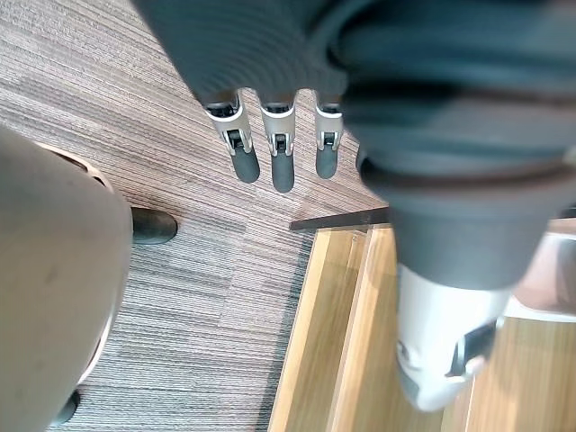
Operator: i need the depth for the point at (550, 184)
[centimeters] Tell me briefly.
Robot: The point at (550, 184) lies at roughly 4.4 centimeters from the camera.
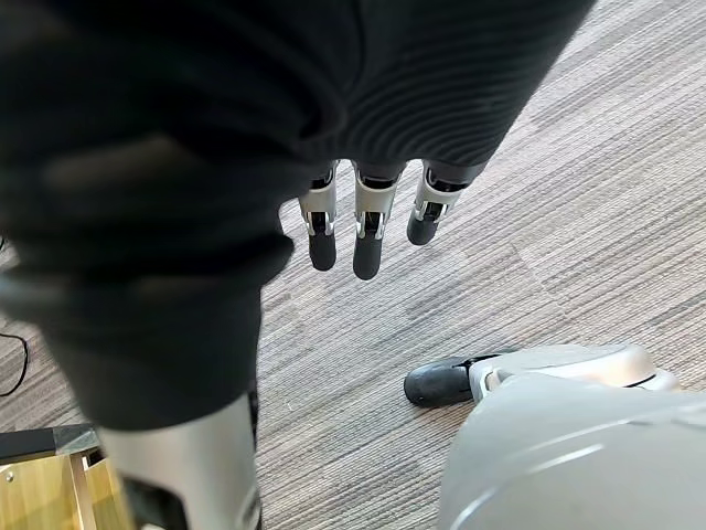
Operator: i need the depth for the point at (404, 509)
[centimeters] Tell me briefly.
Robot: The point at (404, 509) lies at roughly 49.3 centimeters from the camera.
